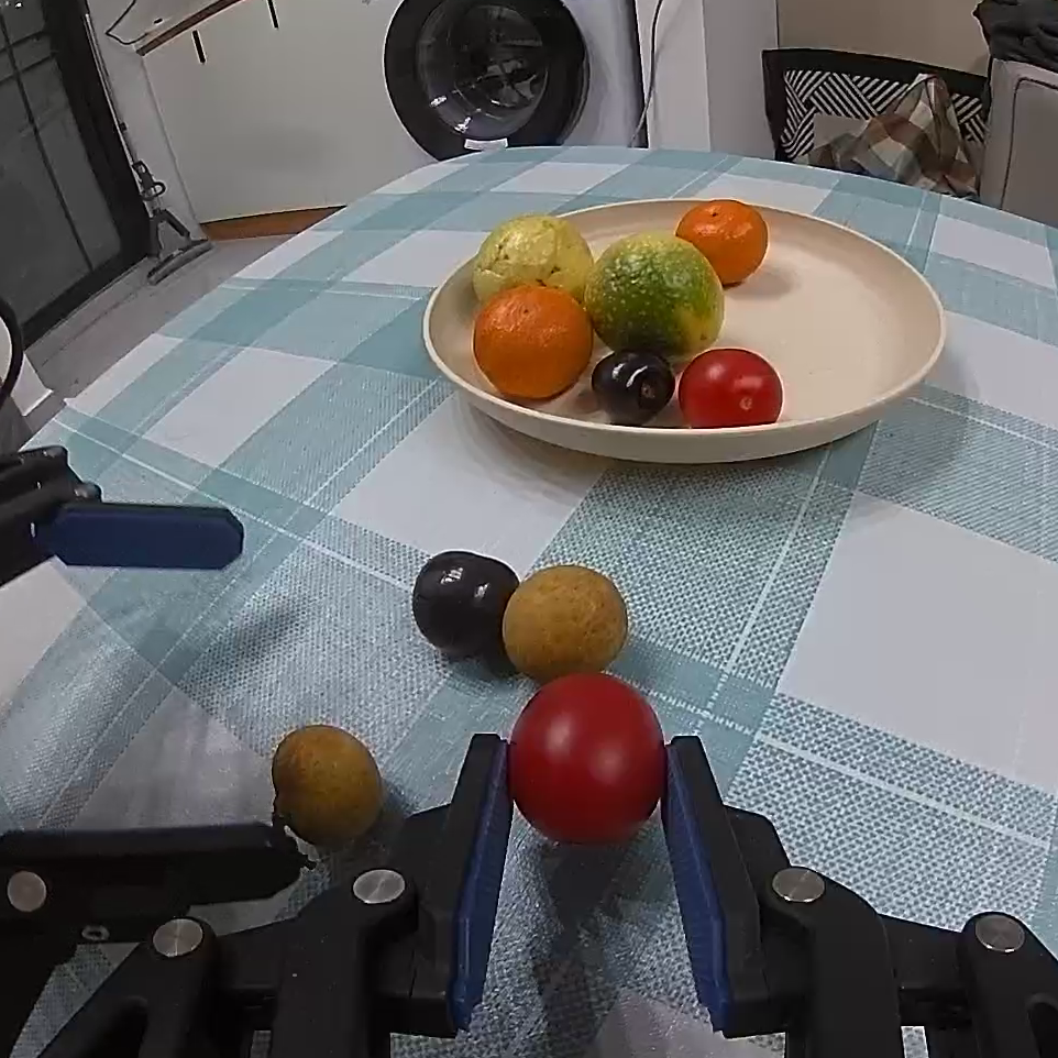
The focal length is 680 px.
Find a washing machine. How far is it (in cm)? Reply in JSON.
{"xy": [498, 22], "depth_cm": 106.2}
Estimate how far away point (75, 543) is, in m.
0.136
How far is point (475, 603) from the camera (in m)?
0.156
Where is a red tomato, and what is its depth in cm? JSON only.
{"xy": [588, 759], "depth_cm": 11.0}
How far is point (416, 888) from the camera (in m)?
0.080
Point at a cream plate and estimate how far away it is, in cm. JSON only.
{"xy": [872, 319], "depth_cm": 24.1}
